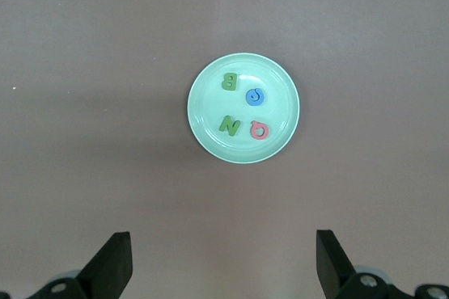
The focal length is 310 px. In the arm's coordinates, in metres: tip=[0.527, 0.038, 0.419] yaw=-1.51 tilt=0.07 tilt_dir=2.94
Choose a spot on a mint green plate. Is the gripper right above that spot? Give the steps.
Mint green plate: at (201, 117)
Spot straight below the gripper: (240, 112)
Gap right in the picture ≈ -0.072 m
Gap up in the picture ≈ -0.008 m
Picture right, in the arm's axes = (cos(yaw), sin(yaw)) = (cos(-1.51), sin(-1.51)) = (0.061, -0.998)
Picture up, in the arm's axes = (-sin(yaw), cos(yaw)) = (0.998, 0.061)
Move = gap right × picture right + gap up × picture up = -0.072 × (0.061, -0.998) + (-0.008) × (0.998, 0.061) = (-0.012, 0.071) m
Goal = tip + move = (0.527, 0.038) + (-0.012, 0.071) = (0.515, 0.109) m
Distance to move = √((-0.012)² + 0.071²) = 0.072 m
Lined up (within 0.02 m)? 0.072 ≥ 0.02, so no
